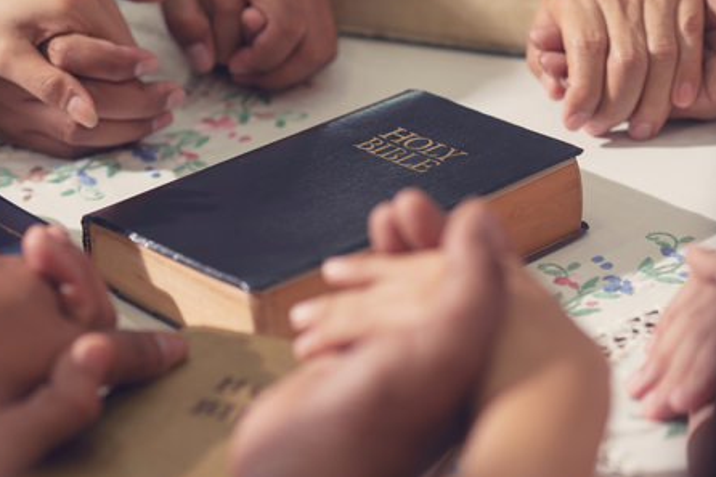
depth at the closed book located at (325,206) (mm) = 476
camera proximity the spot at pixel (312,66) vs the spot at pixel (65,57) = spot at pixel (65,57)
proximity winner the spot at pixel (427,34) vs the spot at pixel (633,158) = spot at pixel (633,158)
